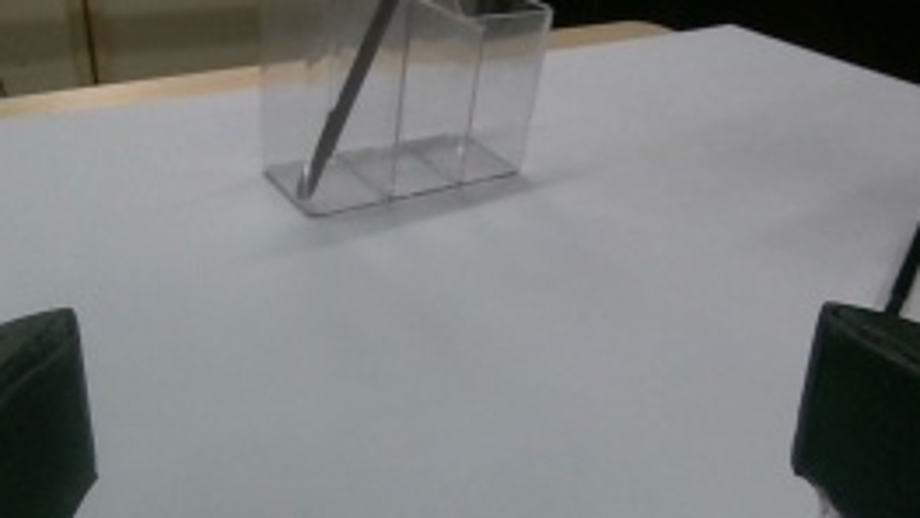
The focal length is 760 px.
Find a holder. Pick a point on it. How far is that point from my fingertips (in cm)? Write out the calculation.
Where the fingertips would meet: at (433, 337), depth ≈ 11.4 cm
Holder: at (442, 113), depth ≈ 35.0 cm
Ahead = object depth - fingertip depth = 35.0 - 11.4 = 23.6 cm
Right of the fingertips ≈ 2.4 cm
Down from the fingertips ≈ -8.7 cm
Straight-line distance = √(ahead² + right² + down²) = √(23.6² + 2.4² + (-8.7)²) = 25.3 cm
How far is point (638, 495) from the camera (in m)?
0.224
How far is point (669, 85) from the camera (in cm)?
54.1
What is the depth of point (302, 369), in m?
0.261
